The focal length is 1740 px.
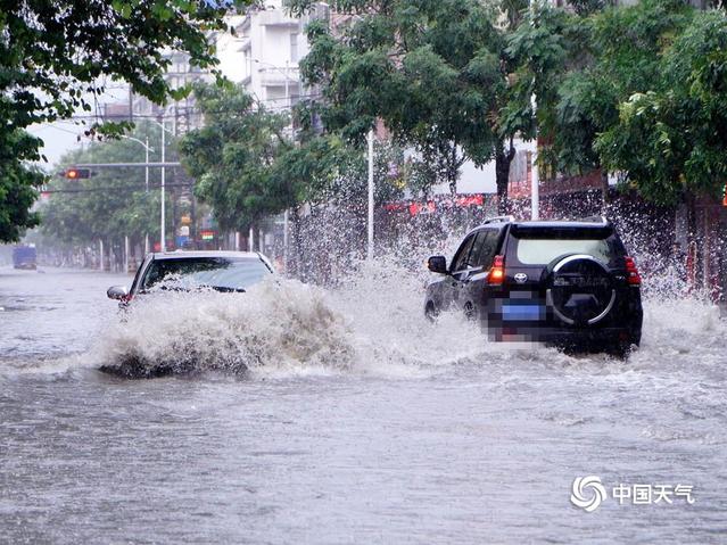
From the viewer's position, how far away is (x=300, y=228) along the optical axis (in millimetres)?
73188

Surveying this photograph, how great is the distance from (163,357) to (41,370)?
1.74 metres

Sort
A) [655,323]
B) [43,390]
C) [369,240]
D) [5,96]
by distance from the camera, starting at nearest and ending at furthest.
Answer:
1. [43,390]
2. [655,323]
3. [5,96]
4. [369,240]

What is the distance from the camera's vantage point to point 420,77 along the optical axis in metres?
38.6

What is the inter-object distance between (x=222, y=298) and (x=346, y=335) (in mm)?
1311

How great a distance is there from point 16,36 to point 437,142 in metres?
21.1

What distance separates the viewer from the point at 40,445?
36.7 feet

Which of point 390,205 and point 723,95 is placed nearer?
point 723,95

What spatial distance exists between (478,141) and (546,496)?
30.8 meters

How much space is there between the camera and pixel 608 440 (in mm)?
11179

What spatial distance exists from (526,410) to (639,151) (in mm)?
17042

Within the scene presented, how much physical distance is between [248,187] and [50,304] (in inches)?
890

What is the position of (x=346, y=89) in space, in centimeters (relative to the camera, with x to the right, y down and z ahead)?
(-38, -409, 3888)

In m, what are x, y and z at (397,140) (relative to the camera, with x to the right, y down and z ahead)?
(0.79, -3.06, 40.41)

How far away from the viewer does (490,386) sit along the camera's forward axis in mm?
15343

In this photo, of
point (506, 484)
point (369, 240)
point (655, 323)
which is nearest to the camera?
point (506, 484)

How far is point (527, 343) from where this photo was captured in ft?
57.9

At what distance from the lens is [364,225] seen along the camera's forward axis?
66.4m

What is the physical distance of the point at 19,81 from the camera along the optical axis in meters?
24.6

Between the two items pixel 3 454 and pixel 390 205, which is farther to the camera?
pixel 390 205

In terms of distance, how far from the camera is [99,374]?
17.4m

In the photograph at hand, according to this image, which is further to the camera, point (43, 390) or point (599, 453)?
point (43, 390)

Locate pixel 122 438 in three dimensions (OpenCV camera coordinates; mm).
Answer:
(-1601, 1103, 11571)
